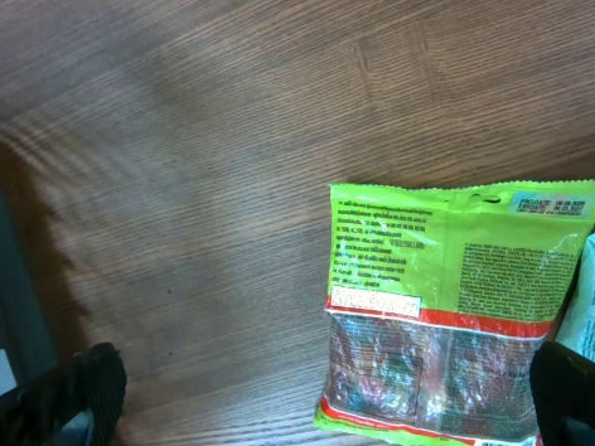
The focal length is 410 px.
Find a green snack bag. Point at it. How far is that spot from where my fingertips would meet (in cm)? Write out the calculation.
Where the fingertips would meet: at (326, 365), depth ~ 9.5 cm
Green snack bag: at (456, 257), depth ~ 22.0 cm
Forward = object depth - fingertip depth = 22.0 - 9.5 = 12.5 cm
Right of the fingertips ~ 6.9 cm
Down from the fingertips ~ -1.4 cm
Distance = sqrt(forward**2 + right**2 + down**2) = sqrt(12.5**2 + 6.9**2 + (-1.4)**2) = 14.3 cm
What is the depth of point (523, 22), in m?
0.227
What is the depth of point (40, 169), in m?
0.280
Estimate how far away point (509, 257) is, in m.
0.216
